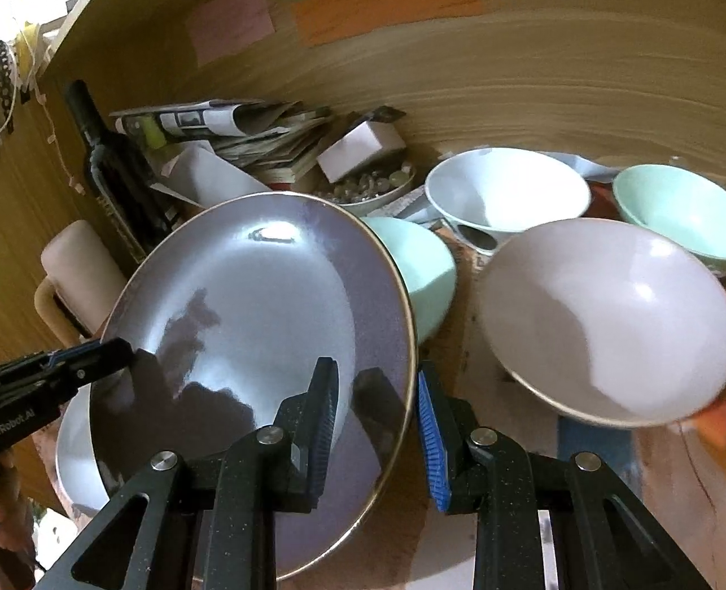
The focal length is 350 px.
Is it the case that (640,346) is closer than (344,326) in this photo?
No

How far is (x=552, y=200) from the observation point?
0.910 feet

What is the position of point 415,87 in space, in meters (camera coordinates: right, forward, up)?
(0.055, 0.324, 0.222)

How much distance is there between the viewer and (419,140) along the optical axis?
365 millimetres

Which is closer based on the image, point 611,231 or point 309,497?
point 309,497

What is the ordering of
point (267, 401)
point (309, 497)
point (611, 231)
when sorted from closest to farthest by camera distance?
point (309, 497), point (267, 401), point (611, 231)

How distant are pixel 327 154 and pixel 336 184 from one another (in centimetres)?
3.6

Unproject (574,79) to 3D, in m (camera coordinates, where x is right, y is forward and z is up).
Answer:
(0.205, 0.245, 0.209)

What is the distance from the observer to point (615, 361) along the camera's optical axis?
0.174 metres

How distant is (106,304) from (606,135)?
1.918 ft

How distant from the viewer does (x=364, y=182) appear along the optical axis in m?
0.340

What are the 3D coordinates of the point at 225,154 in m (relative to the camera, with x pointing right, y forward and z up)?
(-0.144, 0.322, 0.144)

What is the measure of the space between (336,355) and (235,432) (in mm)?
65

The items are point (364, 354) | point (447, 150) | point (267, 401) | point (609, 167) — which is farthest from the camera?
point (447, 150)

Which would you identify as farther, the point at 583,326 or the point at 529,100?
the point at 529,100

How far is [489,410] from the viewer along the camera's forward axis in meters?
0.180

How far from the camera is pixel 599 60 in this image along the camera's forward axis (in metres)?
0.217

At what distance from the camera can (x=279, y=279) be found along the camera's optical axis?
174mm

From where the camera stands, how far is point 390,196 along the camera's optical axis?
0.331m

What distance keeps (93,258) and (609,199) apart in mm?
563

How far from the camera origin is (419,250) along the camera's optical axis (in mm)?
292

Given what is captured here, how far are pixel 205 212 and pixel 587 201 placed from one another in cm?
27.5

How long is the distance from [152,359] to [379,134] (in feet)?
0.923
